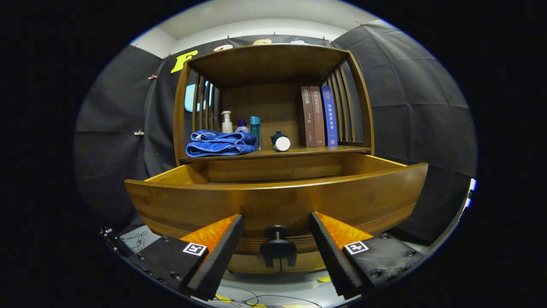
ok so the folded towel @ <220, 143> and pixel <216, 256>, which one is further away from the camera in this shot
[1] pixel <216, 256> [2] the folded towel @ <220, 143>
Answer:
2
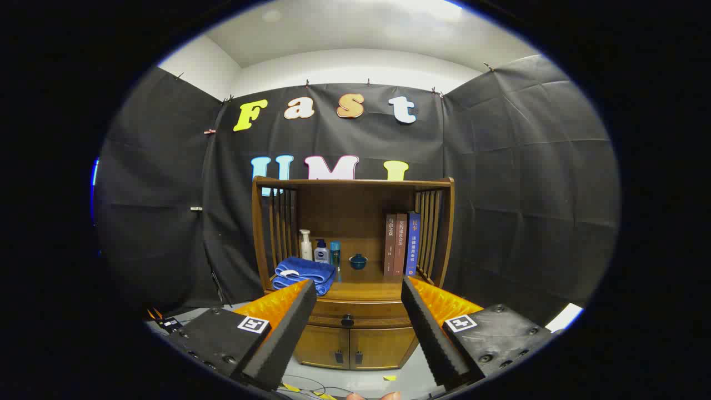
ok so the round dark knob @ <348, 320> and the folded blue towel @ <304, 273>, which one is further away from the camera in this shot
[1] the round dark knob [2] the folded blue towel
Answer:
2
